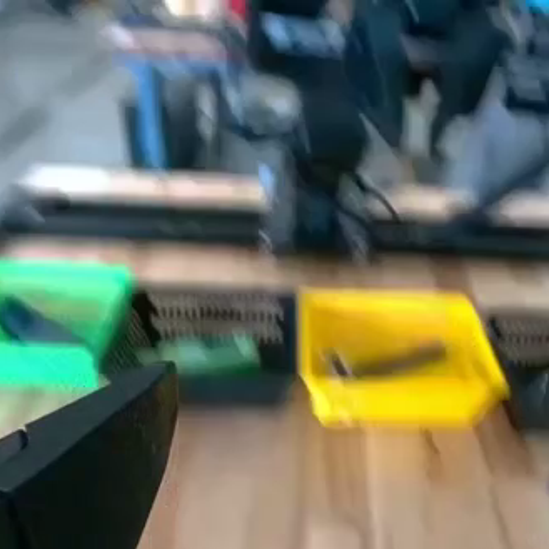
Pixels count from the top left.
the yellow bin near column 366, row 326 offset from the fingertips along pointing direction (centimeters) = 36
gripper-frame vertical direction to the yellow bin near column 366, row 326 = down
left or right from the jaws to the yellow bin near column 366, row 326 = right
